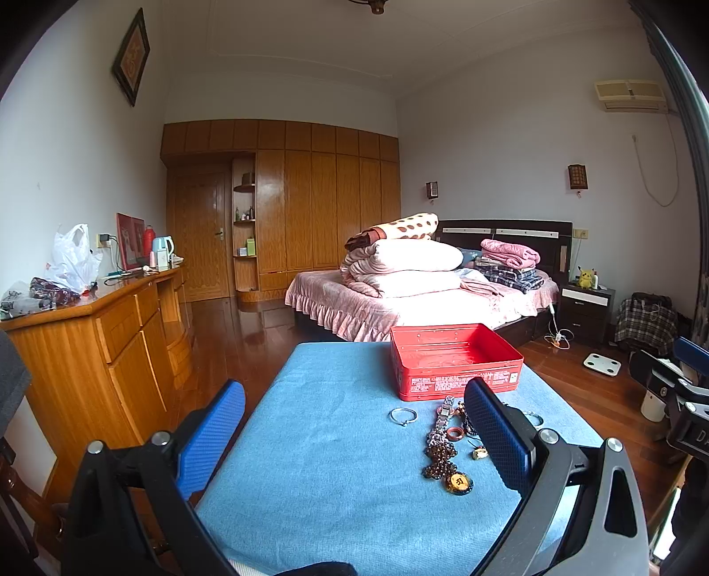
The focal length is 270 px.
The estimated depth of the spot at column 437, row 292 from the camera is 1.60 m.
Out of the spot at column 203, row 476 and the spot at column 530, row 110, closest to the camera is the spot at column 203, row 476.
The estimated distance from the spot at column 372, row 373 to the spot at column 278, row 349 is 1.60 m.
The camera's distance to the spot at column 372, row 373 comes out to 0.57 m.
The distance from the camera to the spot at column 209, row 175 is 3.27 m.
